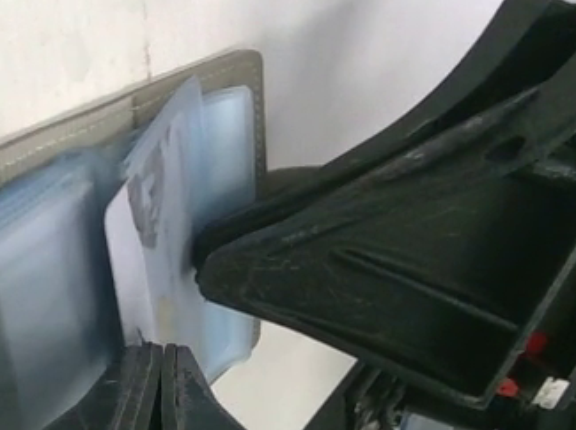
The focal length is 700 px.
### The point at <360, 335> and the point at <451, 354>: distance, in inches?
0.9

### Distance from camera: which is greater, the point at <300, 170> or the point at <256, 262>?
point at <300, 170>

### Which of the two, the point at <337, 151> or the point at <451, 354>, is further from the camera?
point at <337, 151>

### Depth of the point at <135, 243> from the viewer, in inches?
6.0

### Check whether the distance from the camera to the point at <360, 335> is below 20 inches.
yes

